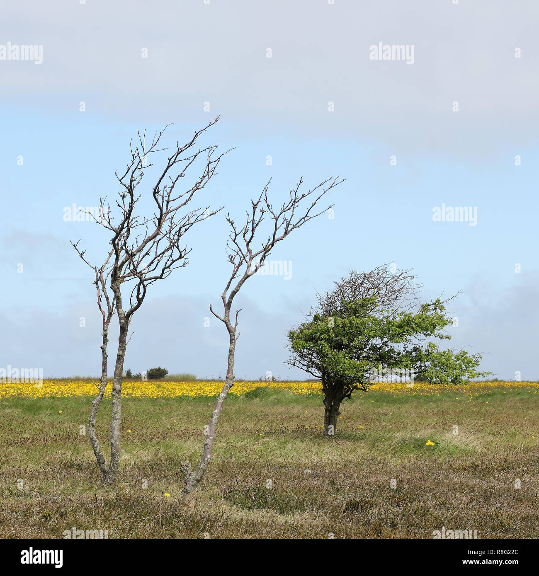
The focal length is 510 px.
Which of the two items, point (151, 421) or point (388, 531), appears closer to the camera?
point (388, 531)

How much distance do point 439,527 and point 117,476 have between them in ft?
18.7

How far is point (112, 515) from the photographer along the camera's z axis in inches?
289

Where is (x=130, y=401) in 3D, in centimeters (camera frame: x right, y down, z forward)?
(-696, 567, 2548)

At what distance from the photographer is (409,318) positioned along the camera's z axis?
52.2ft

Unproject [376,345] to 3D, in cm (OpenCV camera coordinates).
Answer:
(338, 182, 1611)

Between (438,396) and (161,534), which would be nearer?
(161,534)

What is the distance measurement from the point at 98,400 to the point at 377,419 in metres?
14.8

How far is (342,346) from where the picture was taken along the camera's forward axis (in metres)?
16.3

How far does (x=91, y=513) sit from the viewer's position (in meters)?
7.47

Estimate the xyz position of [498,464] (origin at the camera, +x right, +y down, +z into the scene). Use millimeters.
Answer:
(5608, 4327, 12492)

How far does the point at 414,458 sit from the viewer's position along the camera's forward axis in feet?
44.0

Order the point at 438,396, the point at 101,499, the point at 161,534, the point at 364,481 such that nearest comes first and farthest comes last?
the point at 161,534 < the point at 101,499 < the point at 364,481 < the point at 438,396

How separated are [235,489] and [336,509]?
2.01m

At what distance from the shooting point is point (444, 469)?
1195cm

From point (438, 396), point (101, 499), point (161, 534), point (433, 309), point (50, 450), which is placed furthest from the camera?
point (438, 396)

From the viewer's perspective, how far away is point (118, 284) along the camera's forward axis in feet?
31.2

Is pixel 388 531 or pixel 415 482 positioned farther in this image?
pixel 415 482

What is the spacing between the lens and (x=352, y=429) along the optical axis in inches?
727

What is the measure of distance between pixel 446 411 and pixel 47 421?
691 inches

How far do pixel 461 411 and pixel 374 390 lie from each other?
34.9 ft

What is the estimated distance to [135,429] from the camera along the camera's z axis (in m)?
16.8
